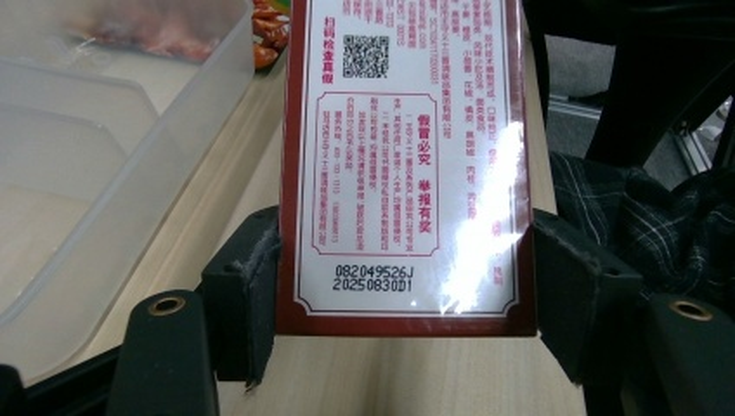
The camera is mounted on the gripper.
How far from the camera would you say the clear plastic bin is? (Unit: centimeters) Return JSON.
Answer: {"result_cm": 14.5}
